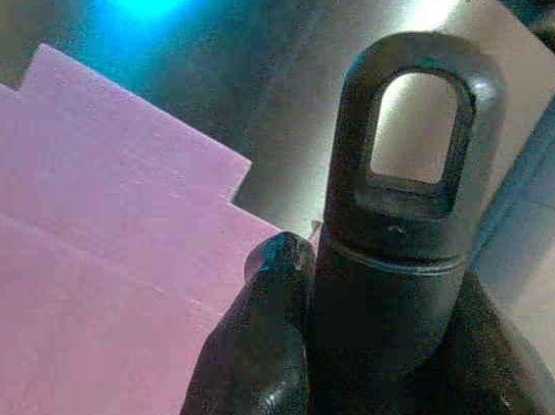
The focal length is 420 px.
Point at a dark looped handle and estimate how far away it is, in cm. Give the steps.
Position in the image: (390, 218)
Edges: (336, 134), (492, 158)
Apparent span = sqrt((492 - 336)**2 + (158 - 134)**2) = 158 px
Actual span ~ 2.2 cm
Distance from the camera = focal length * actual span / apparent span = 420 * 2.2 / 158 = 5.8 cm
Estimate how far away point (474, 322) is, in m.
0.064
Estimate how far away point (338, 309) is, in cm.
6.4
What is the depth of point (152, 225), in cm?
27.9
